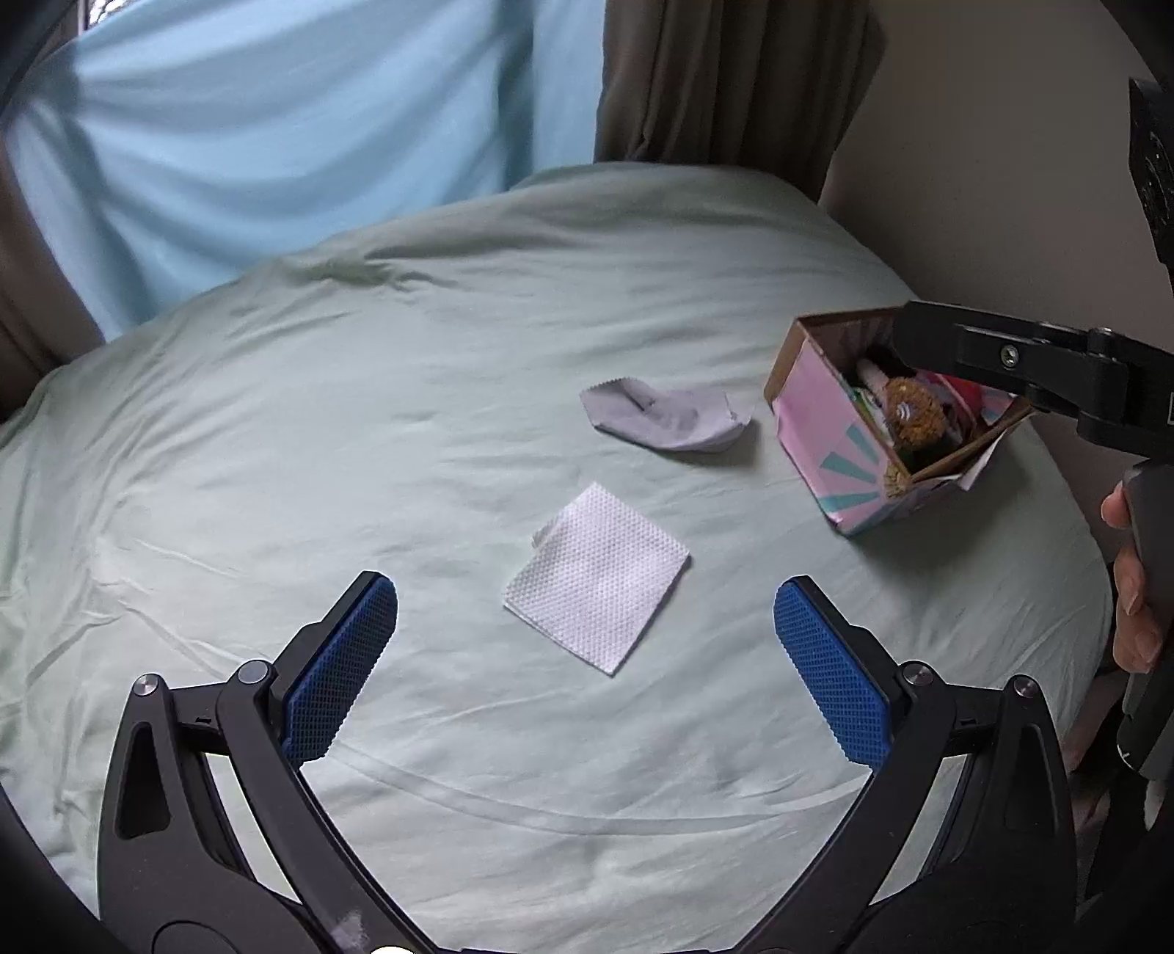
Q: Give your best guess for how wide the white dimpled cloth at pixel 601,571 is. A rough figure will do.
A: about 0.10 m
Q: Estimate the camera's range to the box at pixel 858,478. A rough figure will do.
A: about 0.31 m
